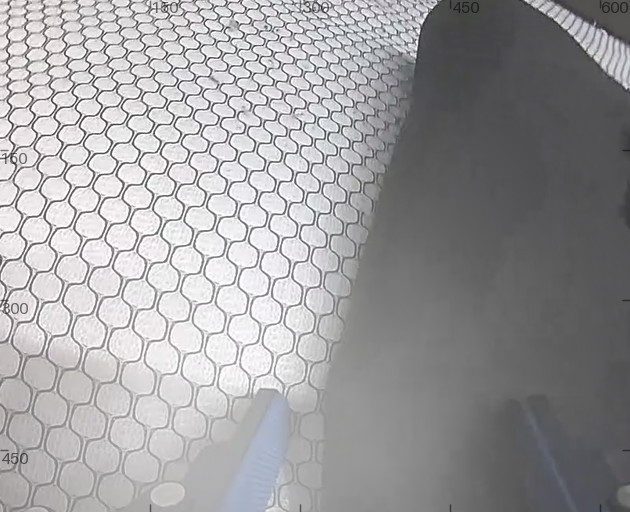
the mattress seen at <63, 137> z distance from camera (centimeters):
13.7
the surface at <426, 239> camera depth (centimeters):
13.1
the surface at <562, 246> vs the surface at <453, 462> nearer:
surface at <453, 462>
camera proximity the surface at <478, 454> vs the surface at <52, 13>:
surface at <478, 454>
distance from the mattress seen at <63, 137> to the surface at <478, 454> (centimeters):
15.2
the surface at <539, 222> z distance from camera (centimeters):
14.0
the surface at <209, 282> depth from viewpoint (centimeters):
13.1
